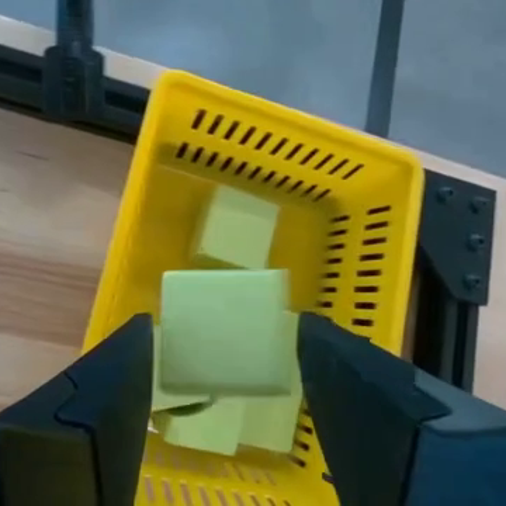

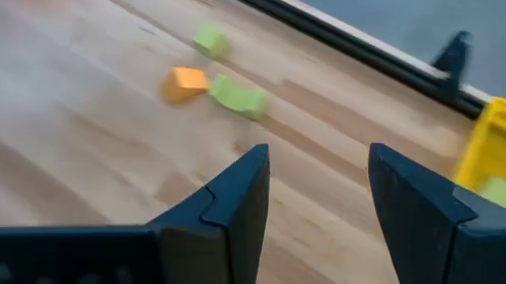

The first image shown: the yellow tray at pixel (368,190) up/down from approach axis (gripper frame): 0.4 in up
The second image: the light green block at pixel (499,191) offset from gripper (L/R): 8.3 in right
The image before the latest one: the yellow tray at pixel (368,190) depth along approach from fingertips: 4.2 in
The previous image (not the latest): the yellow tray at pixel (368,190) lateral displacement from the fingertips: 2.8 in right
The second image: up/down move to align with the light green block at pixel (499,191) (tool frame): 6.2 in down
